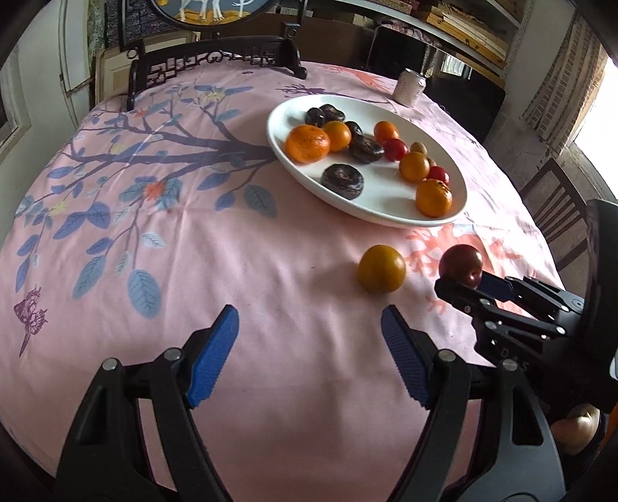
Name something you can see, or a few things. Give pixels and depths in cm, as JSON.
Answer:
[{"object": "tablecloth", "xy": [192, 251], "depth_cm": 16.9}]

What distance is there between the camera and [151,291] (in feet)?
0.473

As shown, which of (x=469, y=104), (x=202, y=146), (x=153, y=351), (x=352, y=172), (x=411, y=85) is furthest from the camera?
(x=469, y=104)

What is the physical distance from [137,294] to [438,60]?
119.76 inches

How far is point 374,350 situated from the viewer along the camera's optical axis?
153 mm

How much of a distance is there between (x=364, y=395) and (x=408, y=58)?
2.936 metres

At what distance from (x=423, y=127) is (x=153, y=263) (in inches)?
18.90

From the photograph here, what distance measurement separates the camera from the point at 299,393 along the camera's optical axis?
12.9cm

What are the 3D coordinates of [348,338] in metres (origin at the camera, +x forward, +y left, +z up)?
(0.156, -0.027, -0.065)

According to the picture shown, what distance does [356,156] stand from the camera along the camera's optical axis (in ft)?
0.845

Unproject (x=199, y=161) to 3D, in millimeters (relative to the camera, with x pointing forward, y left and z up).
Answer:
(228, 119, 91)

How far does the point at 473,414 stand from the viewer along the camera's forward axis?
0.121m

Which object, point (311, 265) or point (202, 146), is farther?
point (202, 146)

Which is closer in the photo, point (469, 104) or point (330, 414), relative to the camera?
point (330, 414)

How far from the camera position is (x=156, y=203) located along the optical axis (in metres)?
0.188

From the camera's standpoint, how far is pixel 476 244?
0.777 feet

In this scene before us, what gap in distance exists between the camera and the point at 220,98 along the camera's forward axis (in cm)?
31.5

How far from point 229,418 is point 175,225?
154mm
